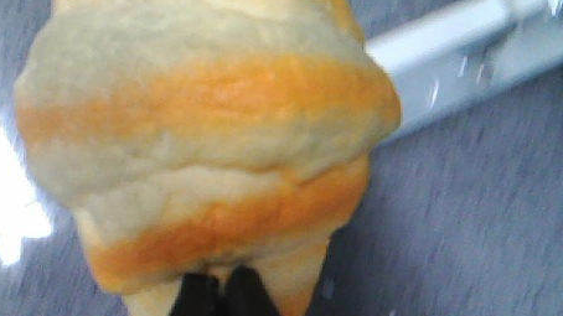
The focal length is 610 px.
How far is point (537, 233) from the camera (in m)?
0.281
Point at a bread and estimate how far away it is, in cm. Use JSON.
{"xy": [205, 104], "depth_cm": 11.6}
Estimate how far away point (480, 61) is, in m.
0.225
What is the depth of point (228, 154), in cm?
11.9
